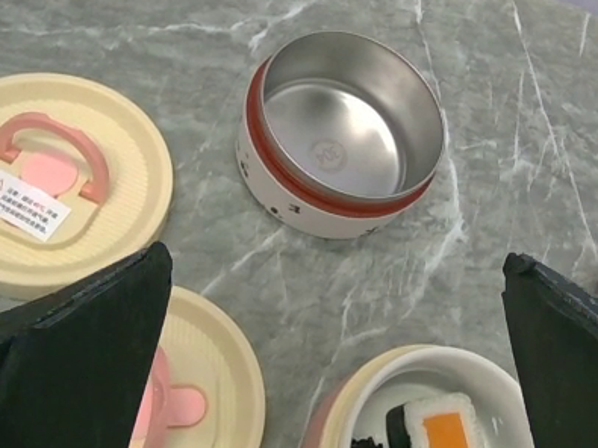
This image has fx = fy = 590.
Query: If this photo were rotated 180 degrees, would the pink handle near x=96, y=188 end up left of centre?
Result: no
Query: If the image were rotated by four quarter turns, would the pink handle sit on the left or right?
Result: left
